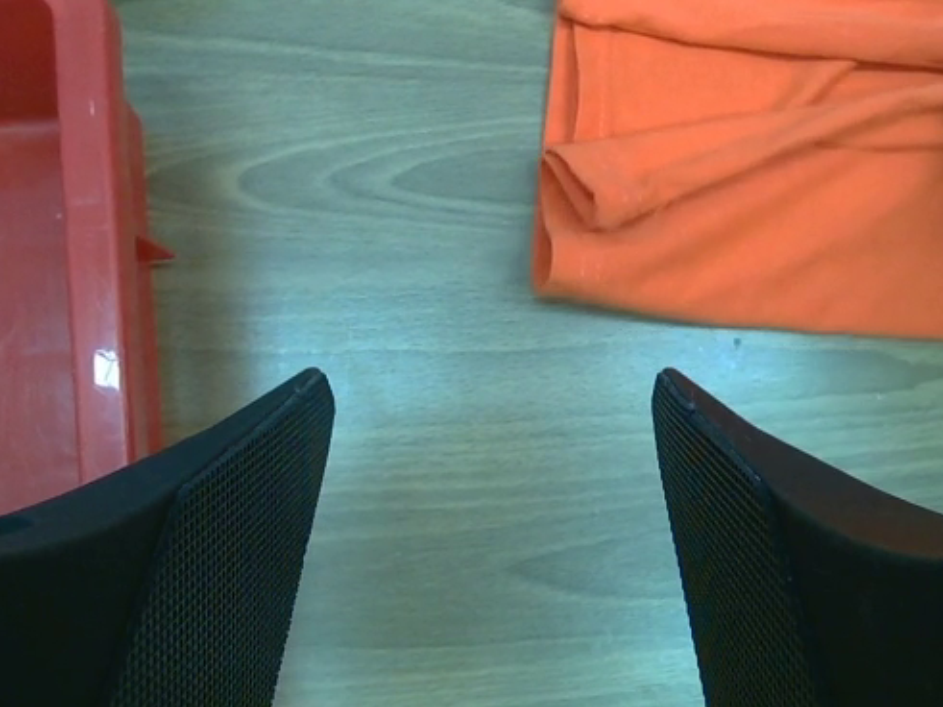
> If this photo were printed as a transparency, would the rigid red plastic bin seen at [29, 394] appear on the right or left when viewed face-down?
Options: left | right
right
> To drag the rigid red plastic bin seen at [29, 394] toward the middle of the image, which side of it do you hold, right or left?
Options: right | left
right
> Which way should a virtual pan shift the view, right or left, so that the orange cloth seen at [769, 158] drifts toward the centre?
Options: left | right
right
